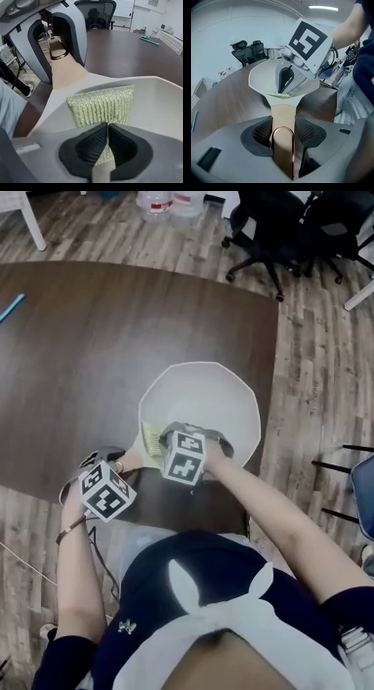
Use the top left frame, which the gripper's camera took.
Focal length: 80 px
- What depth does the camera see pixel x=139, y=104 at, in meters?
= 0.114
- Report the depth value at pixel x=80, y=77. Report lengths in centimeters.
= 10.7
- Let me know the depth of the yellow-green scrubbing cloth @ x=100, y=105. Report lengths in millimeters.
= 112
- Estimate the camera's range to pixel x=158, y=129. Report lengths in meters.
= 0.117
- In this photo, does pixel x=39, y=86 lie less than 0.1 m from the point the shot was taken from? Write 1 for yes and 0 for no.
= 0
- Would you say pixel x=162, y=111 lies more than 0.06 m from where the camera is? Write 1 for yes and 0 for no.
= 1
